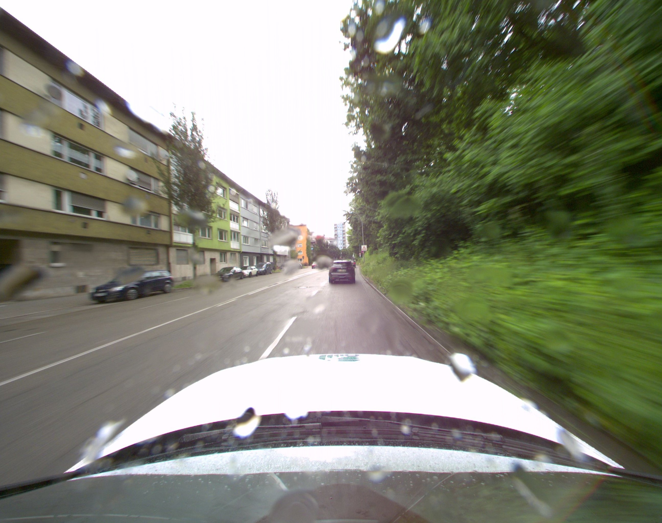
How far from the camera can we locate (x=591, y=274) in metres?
3.16

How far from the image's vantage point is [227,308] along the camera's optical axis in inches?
321

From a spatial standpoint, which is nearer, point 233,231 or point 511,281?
point 511,281

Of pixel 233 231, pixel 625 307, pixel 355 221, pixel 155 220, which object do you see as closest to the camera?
pixel 625 307

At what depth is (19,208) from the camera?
11.7 m

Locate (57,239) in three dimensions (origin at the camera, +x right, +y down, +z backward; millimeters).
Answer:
(-15263, -1128, -13585)

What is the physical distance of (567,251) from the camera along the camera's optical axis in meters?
4.17

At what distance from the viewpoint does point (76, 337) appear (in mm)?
5353

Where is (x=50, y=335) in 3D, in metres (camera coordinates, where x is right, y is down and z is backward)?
(-6.41, 1.68, -5.57)

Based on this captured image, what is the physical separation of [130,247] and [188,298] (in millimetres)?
11413

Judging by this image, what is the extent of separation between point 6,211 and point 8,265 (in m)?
2.90

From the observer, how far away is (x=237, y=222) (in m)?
37.6

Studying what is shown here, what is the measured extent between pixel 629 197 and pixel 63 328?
504 inches

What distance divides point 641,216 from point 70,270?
2249 cm

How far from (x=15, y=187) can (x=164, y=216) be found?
32.7 feet

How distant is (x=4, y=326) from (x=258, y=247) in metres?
38.7

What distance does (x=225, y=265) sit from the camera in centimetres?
3300

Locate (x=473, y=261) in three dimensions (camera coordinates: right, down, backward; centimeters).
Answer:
(335, 4, -602)

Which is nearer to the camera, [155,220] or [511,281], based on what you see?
[511,281]

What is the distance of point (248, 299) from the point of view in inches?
396

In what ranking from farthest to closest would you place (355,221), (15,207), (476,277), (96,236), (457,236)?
(355,221) → (96,236) → (15,207) → (457,236) → (476,277)

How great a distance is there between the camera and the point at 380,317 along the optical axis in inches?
258

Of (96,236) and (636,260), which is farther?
(96,236)
